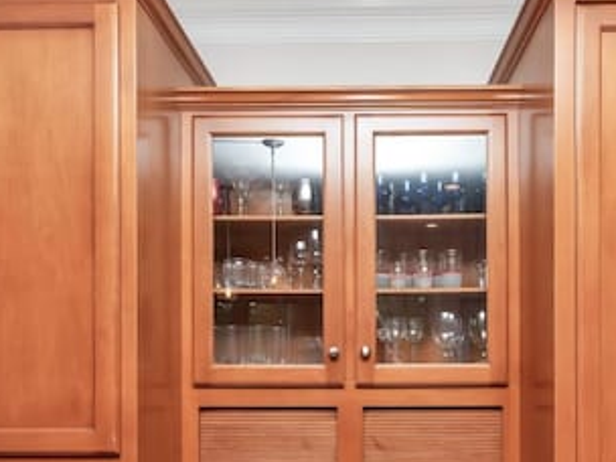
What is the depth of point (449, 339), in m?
2.346
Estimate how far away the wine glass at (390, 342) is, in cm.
235.4
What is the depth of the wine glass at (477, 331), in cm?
232.6
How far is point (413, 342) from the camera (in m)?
2.357
